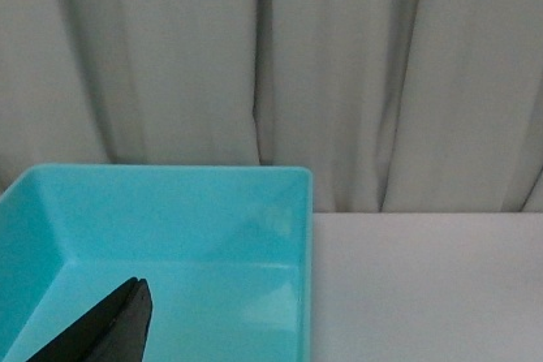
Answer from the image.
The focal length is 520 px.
**Give me the depth of the teal bin at pixel x=216, y=237.
A. 89 mm
B. 155 mm
C. 268 mm
D. 465 mm**
D

**State the lateral offset of the teal bin at pixel x=216, y=237 with respect to the gripper tips.
A. 87 mm right
B. 87 mm left**
B

